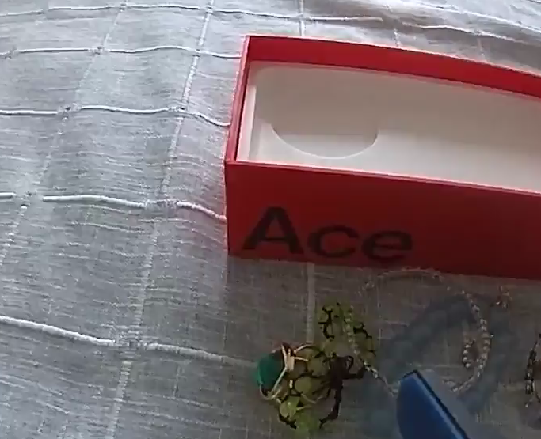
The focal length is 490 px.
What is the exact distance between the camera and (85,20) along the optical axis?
345mm

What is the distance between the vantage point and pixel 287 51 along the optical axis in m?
0.23

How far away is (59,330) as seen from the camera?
0.606ft

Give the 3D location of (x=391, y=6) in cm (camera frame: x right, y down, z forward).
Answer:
(10.4, -17.3, 36.6)

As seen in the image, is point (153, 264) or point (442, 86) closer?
point (153, 264)

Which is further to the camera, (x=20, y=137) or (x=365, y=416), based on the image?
(x=20, y=137)

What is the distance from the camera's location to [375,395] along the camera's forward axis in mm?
179

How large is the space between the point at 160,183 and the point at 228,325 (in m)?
0.08

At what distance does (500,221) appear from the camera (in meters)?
0.18

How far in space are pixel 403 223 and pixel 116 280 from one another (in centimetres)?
12.3

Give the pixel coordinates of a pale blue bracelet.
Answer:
(465, 357)

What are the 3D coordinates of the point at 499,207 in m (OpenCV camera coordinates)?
(0.091, -0.005, 0.178)

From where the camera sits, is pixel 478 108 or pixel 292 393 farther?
pixel 478 108

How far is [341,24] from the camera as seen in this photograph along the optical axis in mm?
355

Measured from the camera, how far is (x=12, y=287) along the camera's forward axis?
0.19 m

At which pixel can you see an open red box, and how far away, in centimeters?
(417,230), 19.3 centimeters

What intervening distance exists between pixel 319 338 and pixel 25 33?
321 millimetres

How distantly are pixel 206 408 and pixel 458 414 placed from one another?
10.7 centimetres

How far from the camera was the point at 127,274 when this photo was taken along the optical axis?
20.5cm
